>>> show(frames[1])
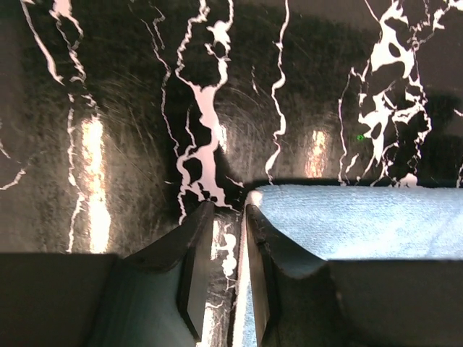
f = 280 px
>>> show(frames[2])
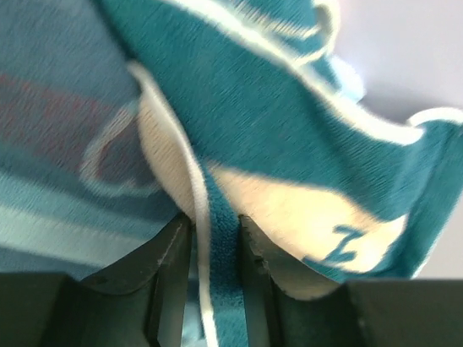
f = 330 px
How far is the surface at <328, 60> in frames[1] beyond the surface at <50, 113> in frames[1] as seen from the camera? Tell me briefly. By about 2.0 centimetres.
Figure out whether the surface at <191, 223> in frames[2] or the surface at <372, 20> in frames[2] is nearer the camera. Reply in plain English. The surface at <191, 223> in frames[2], by the look of it.
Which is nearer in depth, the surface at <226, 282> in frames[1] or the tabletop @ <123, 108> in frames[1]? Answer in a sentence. The tabletop @ <123, 108> in frames[1] is the nearer one.
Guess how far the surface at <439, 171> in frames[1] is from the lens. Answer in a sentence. The depth is 18.1 centimetres.
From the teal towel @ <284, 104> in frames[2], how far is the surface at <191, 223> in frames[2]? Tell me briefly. approx 6.5 centimetres
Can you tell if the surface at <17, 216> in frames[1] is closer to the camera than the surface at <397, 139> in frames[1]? yes
